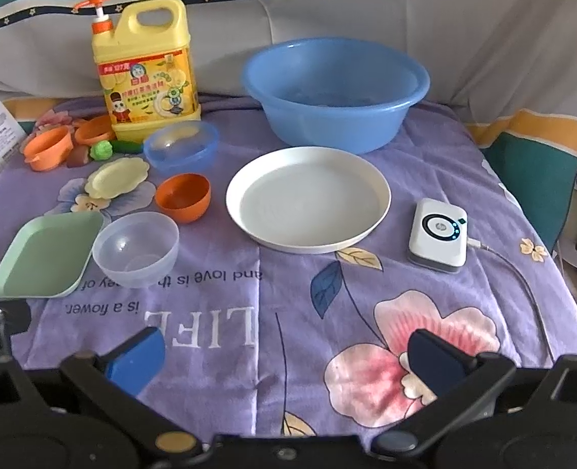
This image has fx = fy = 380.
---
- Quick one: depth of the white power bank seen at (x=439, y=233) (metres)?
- 0.378 meters
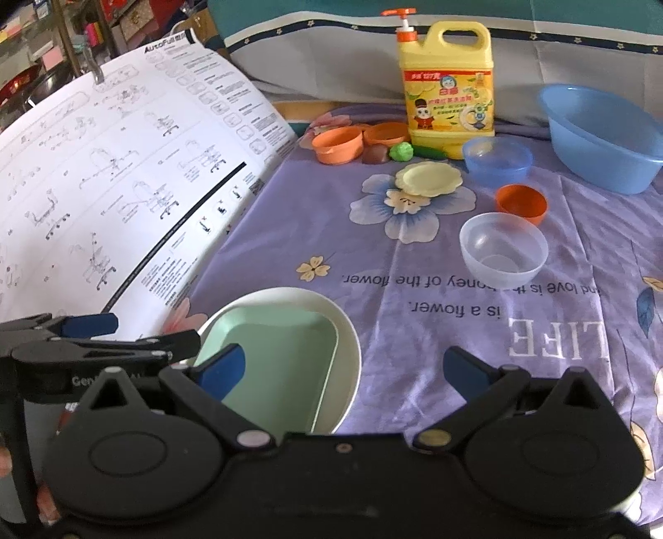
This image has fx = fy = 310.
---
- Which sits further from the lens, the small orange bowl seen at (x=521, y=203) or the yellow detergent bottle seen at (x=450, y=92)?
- the yellow detergent bottle
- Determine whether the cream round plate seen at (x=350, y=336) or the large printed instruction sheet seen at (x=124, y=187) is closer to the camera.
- the cream round plate
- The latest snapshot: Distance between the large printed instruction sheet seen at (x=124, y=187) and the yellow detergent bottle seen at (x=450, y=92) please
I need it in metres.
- 0.539 meters
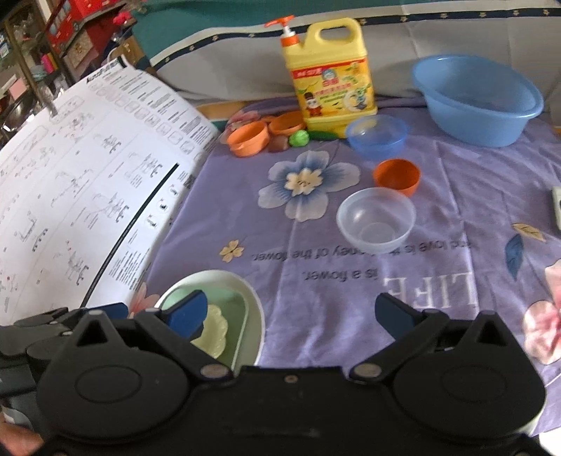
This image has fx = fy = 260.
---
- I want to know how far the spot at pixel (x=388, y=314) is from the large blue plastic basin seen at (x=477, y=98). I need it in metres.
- 0.606 meters
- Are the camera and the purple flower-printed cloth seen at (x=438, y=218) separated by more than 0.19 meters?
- yes
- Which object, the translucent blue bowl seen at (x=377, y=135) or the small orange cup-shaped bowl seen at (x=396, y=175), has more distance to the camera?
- the translucent blue bowl
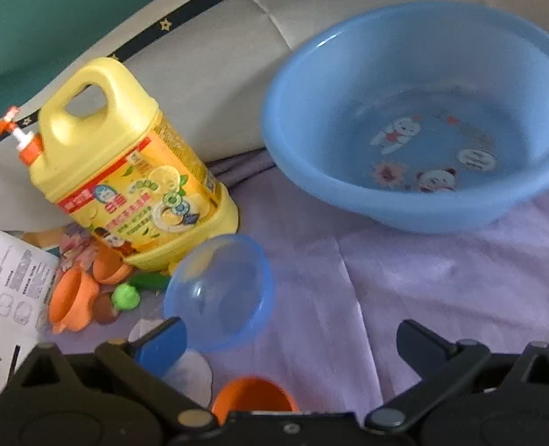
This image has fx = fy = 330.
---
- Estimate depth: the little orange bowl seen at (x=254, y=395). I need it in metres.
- 0.213 meters
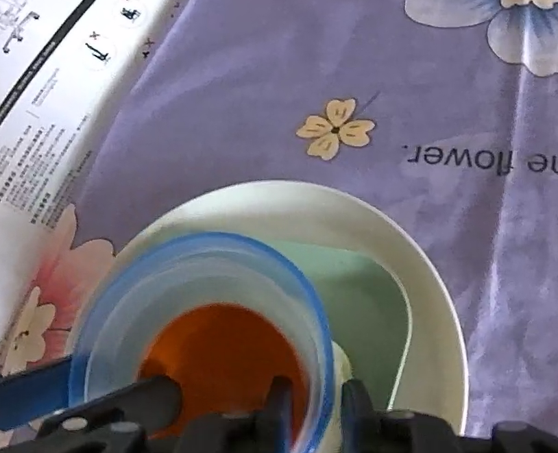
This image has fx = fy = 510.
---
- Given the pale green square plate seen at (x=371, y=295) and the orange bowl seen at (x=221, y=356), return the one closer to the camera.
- the orange bowl
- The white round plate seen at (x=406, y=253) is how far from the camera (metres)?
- 0.190 meters
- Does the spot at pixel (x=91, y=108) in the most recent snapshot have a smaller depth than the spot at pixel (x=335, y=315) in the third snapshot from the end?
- no
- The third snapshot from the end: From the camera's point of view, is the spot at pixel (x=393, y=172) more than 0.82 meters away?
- no
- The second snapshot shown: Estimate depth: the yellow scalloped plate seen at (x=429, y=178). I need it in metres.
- 0.430 meters
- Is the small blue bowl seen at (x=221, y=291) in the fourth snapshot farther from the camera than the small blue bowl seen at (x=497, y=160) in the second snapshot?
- no
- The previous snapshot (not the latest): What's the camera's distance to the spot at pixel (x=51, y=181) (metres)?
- 0.256 meters
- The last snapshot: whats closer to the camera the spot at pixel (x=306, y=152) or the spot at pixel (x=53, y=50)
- the spot at pixel (x=306, y=152)
